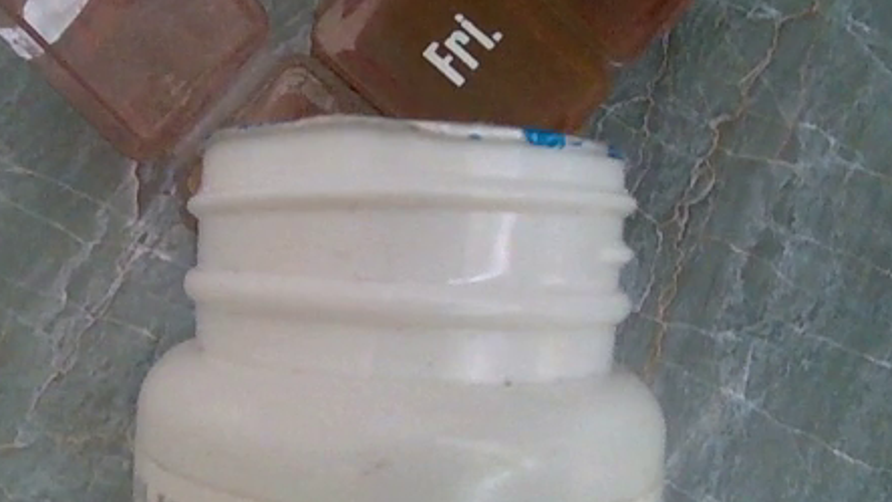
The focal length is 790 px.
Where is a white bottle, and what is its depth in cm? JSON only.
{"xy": [401, 452], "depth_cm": 5.3}
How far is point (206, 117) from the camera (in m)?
0.108
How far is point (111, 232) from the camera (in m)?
0.124
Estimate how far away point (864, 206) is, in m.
0.146
